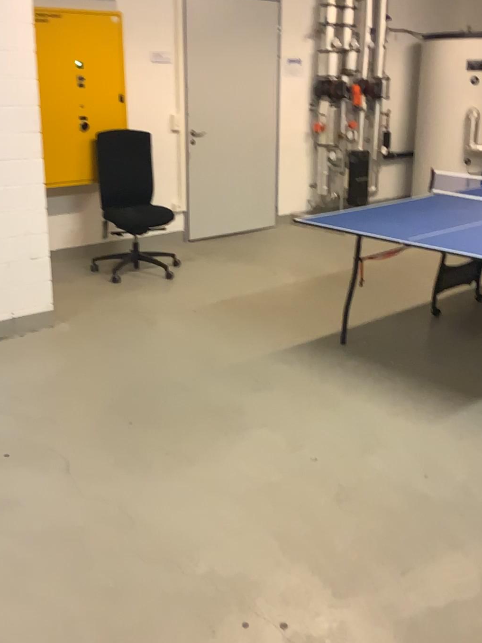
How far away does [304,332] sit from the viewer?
4662 millimetres

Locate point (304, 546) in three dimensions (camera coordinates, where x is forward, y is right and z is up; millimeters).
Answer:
(2602, 215, -759)

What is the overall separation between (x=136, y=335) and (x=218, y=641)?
2.59 metres

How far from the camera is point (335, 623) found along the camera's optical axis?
2.24 metres

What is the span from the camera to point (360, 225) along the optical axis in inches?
159

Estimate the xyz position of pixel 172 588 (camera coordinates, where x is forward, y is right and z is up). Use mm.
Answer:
(2399, -211, -825)

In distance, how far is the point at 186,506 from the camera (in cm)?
283

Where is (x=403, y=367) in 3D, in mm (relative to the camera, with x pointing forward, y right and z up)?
(4135, 893, -255)

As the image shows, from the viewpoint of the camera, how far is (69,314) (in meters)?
4.89

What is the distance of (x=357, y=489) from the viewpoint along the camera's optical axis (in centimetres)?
294

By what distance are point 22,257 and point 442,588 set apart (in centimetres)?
312

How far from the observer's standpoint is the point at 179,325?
4.76 metres

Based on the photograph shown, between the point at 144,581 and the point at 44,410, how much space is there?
1.37 m

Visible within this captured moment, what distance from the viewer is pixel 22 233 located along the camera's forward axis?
4473 millimetres

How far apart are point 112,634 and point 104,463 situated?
3.21ft

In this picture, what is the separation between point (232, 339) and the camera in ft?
14.9

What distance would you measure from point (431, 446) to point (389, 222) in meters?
1.36
